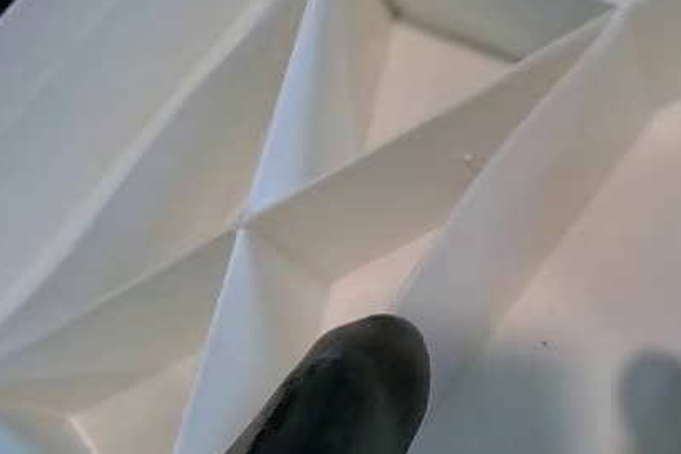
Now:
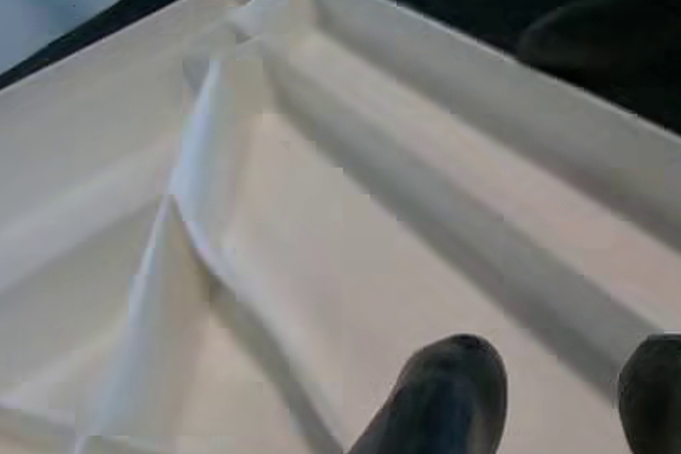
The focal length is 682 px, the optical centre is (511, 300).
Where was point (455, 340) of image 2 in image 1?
on the gripper
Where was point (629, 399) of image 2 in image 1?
on the gripper
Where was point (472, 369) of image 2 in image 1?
on the gripper
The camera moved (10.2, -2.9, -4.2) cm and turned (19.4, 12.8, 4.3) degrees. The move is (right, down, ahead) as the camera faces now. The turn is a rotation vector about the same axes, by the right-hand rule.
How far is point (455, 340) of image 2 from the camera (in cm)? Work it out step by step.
In image 1: it moves with the camera, so can't triangulate
Depth by eye ≈ 9.6 cm
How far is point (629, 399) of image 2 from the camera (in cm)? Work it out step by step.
In image 1: it moves with the camera, so can't triangulate
Depth by eye ≈ 9.6 cm
